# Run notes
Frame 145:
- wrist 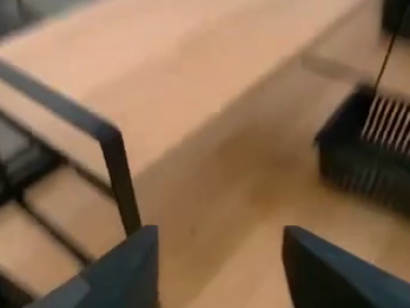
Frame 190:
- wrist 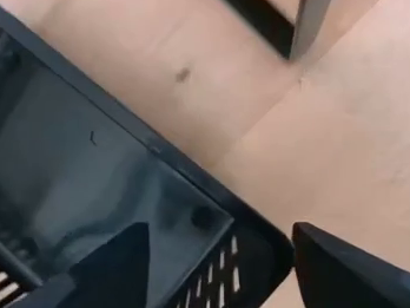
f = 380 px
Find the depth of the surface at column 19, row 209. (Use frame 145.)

36.5 centimeters

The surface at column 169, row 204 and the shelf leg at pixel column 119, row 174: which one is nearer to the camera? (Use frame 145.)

the shelf leg at pixel column 119, row 174

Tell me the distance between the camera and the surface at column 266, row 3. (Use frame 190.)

14.5 centimeters

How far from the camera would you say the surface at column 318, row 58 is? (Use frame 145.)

53.9 centimeters

